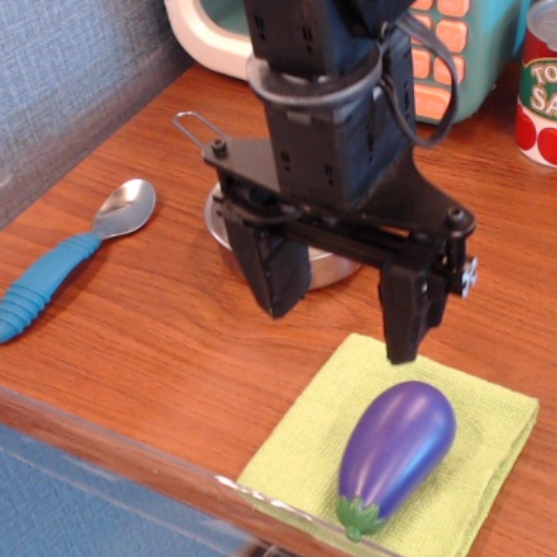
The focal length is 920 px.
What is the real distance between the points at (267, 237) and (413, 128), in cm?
6.5
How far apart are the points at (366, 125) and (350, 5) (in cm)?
4.1
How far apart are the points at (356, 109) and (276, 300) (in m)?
0.097
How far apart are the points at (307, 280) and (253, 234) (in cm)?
4.8
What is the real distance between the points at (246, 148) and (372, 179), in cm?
5.2
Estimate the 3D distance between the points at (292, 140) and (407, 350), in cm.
8.3
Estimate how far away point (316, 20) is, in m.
0.247
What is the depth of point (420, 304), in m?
0.299
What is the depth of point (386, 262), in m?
0.298
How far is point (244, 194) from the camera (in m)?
0.323
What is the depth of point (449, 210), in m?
0.286
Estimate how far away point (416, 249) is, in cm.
29.4
